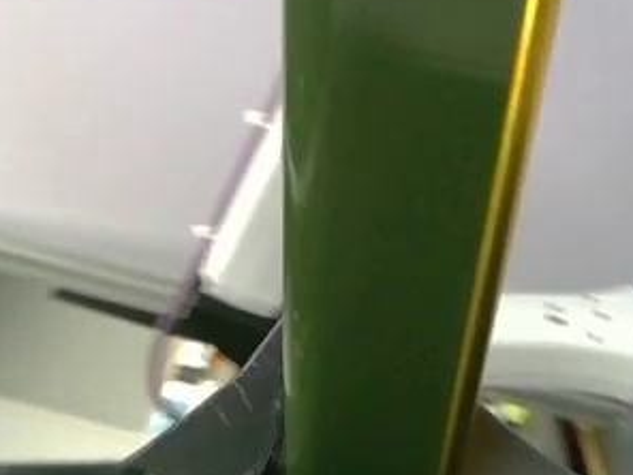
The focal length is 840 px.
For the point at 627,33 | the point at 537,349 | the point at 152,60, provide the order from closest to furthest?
1. the point at 537,349
2. the point at 627,33
3. the point at 152,60

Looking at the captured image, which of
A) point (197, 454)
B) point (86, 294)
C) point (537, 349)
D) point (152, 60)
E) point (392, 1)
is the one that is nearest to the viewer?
point (392, 1)

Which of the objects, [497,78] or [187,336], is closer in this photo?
[497,78]

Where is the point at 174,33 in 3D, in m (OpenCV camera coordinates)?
(-0.131, -0.190, 0.785)

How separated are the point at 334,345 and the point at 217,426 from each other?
0.100 ft

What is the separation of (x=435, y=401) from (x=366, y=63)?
0.087 ft

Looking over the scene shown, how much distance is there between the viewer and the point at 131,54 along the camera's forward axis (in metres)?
0.801

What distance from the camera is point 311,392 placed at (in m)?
0.066

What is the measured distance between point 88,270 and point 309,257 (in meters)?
0.874

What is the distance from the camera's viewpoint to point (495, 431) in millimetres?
88

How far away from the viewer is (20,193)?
89.1 cm

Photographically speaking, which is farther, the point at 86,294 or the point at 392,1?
the point at 86,294

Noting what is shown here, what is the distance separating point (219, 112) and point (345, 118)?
776 mm

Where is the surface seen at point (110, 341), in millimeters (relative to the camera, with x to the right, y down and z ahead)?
(-799, 403, 3319)

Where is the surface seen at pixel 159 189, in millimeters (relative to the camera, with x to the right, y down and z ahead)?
(-160, -49, 867)

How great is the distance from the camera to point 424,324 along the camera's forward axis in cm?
6.2

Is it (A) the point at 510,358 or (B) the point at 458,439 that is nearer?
(B) the point at 458,439

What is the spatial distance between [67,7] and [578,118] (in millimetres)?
489

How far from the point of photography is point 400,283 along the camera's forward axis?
0.061 meters

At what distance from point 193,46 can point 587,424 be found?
583 millimetres

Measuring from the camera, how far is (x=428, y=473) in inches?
2.62

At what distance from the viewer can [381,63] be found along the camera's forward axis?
0.054m

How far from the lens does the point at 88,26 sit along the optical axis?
793 mm
